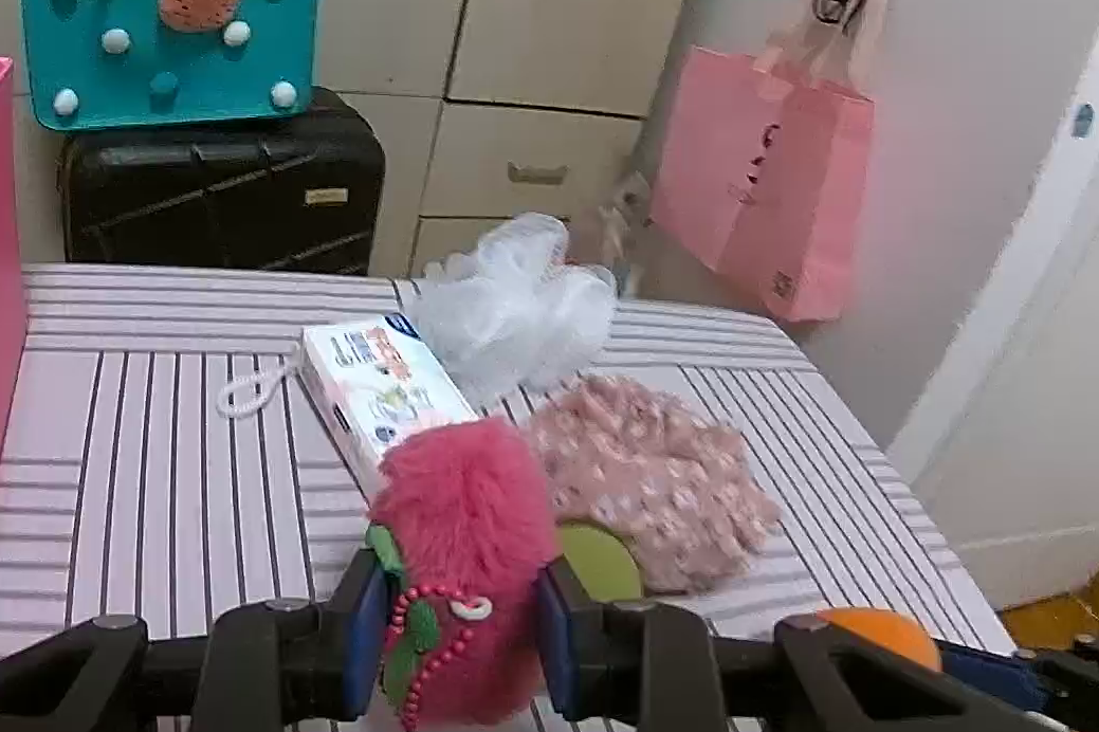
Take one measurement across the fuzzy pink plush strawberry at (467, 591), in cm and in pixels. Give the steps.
Actual span: about 6.0 cm
Edges: (454, 424), (478, 723)
Apparent span = sqrt((478 - 454)^2 + (723 - 424)^2) = 300 px
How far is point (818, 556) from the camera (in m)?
0.28
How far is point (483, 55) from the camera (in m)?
1.03
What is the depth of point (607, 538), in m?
0.22
